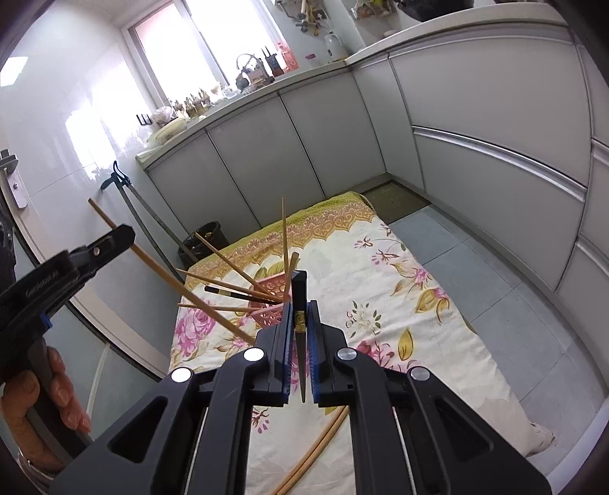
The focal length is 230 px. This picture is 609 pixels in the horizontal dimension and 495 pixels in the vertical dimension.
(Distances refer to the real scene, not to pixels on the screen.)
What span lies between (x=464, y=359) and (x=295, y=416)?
24.8 cm

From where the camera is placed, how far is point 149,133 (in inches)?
45.57

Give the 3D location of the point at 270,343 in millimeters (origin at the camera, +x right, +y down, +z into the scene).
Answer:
(-12, 37, 89)

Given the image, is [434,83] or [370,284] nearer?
[370,284]

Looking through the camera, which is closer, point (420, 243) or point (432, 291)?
point (432, 291)

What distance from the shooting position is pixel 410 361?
272mm

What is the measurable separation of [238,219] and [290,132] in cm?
55.2

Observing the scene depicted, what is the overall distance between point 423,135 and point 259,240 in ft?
2.373

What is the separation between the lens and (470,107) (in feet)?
1.392

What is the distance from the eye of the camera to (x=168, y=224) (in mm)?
1085

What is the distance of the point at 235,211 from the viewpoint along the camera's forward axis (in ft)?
4.062

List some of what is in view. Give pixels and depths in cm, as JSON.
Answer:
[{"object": "grey tiled floor", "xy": [495, 274], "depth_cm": 58.2}]

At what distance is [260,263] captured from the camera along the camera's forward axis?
0.613 metres

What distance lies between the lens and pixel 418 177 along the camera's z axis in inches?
36.99

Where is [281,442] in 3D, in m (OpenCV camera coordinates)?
(-0.026, 0.265, 0.247)

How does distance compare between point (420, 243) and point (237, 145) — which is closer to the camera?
point (420, 243)

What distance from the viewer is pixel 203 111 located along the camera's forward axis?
1376 millimetres

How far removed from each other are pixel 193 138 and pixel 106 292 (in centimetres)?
83.0
